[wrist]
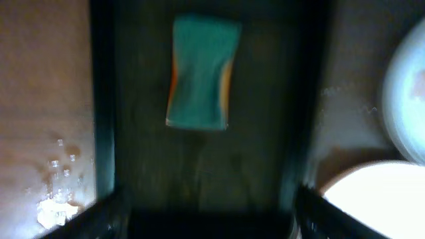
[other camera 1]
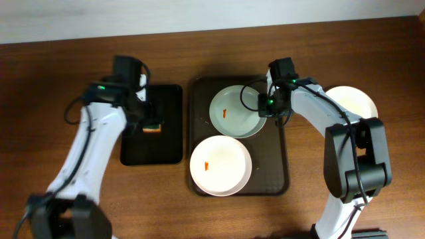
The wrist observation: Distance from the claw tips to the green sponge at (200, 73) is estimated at 13.8 cm.
